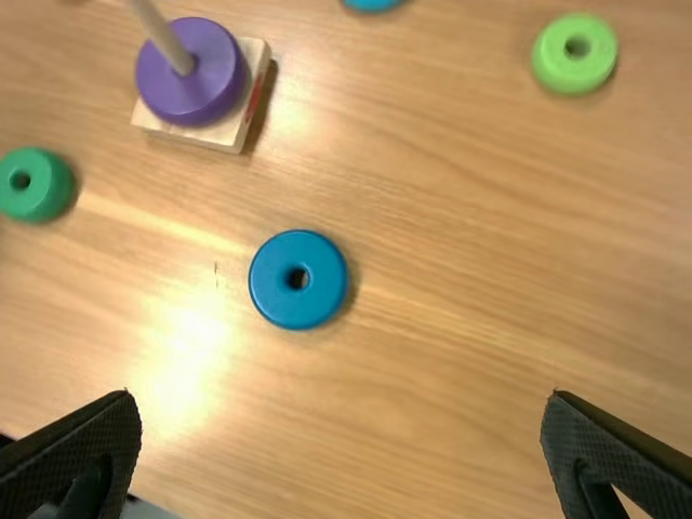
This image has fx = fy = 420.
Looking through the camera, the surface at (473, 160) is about 0.29 m away.
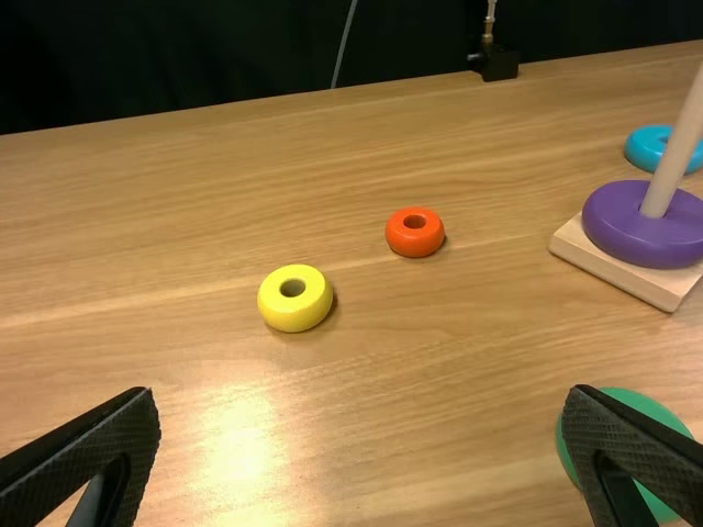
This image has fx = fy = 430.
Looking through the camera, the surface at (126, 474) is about 0.07 m away.
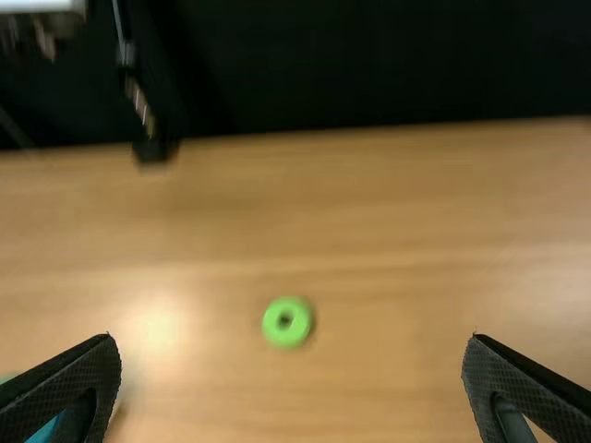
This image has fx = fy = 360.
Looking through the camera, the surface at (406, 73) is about 0.62 m away.
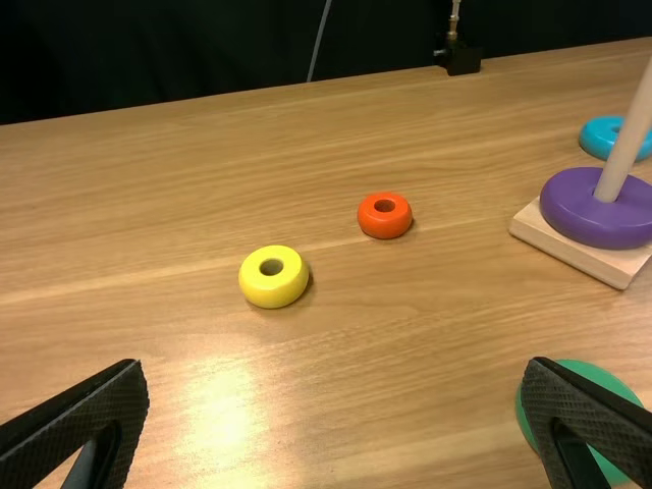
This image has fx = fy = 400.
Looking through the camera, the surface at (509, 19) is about 0.69 m away.
